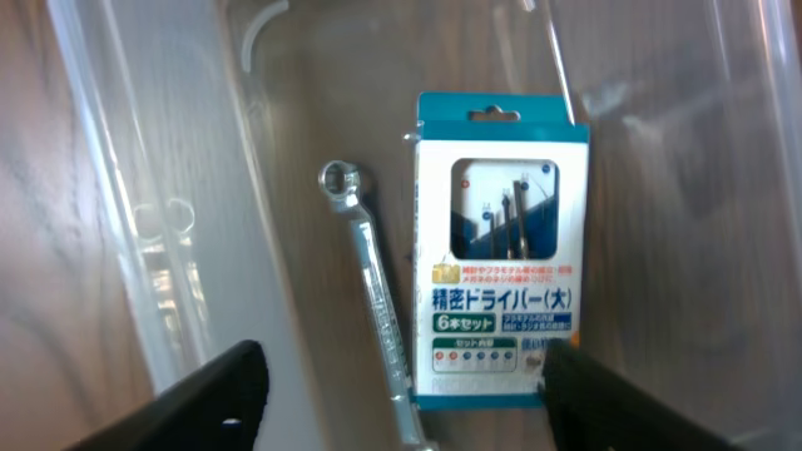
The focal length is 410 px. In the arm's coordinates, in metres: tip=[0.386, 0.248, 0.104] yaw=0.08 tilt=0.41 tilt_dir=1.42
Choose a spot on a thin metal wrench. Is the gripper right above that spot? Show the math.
Thin metal wrench: pixel (338, 179)
Spot straight below the gripper: (375, 285)
Error right in the picture ≈ -0.019 m
Error up in the picture ≈ 0.054 m
Picture right, in the arm's axes = (cos(yaw), sin(yaw)) = (cos(0.08), sin(0.08)) = (0.997, 0.080)
Picture up, in the arm's axes = (-sin(yaw), cos(yaw)) = (-0.080, 0.997)
Move = error right × picture right + error up × picture up = -0.019 × (0.997, 0.080) + 0.054 × (-0.080, 0.997) = (-0.023, 0.052) m
New position = tip + move = (0.386, 0.248) + (-0.023, 0.052) = (0.363, 0.300) m
Length of the move = √((-0.023)² + 0.052²) = 0.057 m
Lined up (within 0.02 m)? 0.057 ≥ 0.02, so no
